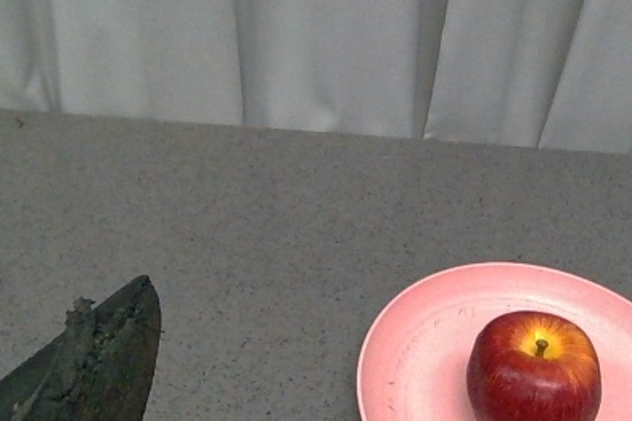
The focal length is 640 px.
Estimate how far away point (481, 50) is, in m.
0.65
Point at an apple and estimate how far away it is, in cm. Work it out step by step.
Position in the image: (534, 383)
Edge pixels: (467, 381), (600, 381)
Apparent size = 600 - 467 = 133 px
Physical size ≈ 7.4 cm
Depth = focal length * physical size / apparent size = 640 * 7.4 / 133 = 35.6 cm
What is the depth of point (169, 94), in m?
0.70
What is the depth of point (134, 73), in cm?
69.4
